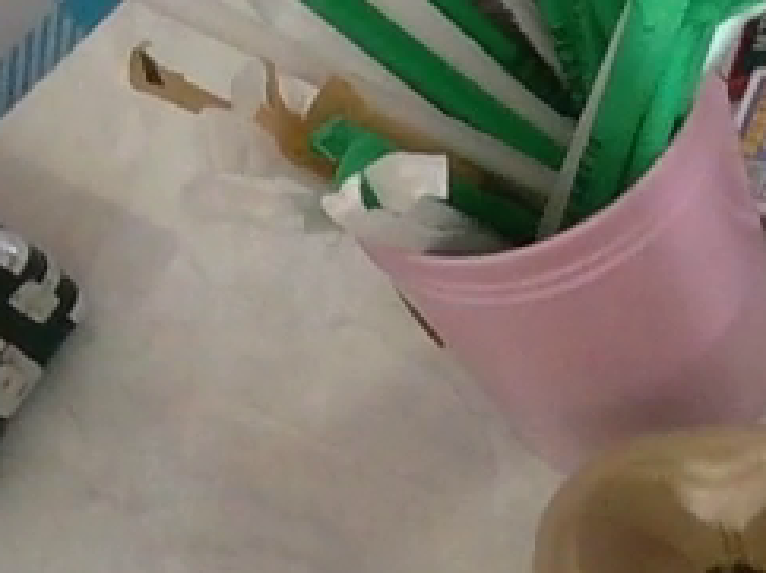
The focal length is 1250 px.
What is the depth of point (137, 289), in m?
0.562
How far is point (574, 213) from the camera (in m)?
0.326
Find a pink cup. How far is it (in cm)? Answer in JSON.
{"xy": [625, 327], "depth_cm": 33.8}
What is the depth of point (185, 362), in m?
0.532
